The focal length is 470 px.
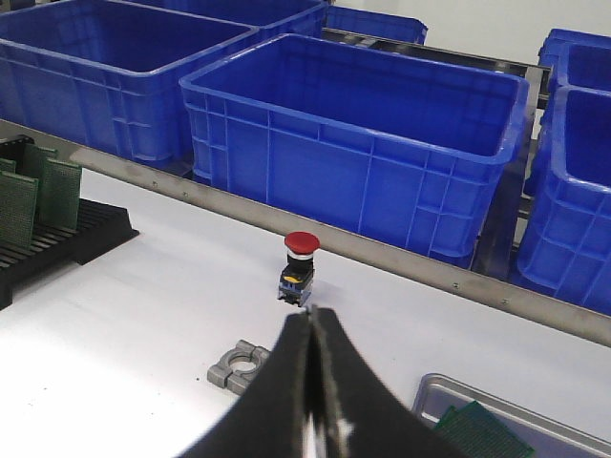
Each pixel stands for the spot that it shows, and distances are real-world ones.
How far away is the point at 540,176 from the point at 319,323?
0.541 m

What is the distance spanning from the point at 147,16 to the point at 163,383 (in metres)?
0.808

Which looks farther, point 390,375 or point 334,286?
point 334,286

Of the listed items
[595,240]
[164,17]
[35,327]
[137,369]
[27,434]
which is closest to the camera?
[27,434]

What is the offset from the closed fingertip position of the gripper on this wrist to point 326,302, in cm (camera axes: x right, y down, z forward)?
(2.5, 6.5, 42.2)

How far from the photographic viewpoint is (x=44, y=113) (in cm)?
78.1

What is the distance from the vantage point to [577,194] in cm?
47.8

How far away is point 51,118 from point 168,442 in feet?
2.033

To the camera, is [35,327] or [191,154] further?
[191,154]

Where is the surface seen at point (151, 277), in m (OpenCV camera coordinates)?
(-0.174, 0.068, 0.543)

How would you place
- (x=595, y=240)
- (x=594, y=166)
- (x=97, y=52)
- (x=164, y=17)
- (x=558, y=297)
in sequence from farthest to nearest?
(x=97, y=52) > (x=164, y=17) > (x=594, y=166) > (x=558, y=297) > (x=595, y=240)

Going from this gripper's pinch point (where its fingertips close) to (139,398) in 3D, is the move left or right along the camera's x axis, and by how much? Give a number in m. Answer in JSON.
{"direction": "left", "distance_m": 0.139}

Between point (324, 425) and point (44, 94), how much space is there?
825 millimetres

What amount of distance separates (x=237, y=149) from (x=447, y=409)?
16.08 inches

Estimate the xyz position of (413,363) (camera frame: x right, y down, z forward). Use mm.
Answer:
(110, 144, 470)

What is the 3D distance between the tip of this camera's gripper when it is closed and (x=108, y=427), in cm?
32.2

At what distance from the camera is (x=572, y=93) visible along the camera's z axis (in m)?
0.704

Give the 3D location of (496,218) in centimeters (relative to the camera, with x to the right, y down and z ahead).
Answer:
(27.7, 0.0, 67.4)

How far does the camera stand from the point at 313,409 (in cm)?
9.5

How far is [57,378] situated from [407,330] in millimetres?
340

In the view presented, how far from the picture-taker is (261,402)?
7.6cm

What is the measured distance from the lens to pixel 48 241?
516mm

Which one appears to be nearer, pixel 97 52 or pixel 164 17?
pixel 164 17

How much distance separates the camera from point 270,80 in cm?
84.6

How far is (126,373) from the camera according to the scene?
41.7 cm

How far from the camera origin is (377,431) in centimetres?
6.6

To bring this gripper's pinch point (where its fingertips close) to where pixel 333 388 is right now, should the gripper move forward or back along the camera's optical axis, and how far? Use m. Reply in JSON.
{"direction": "back", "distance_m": 0.038}
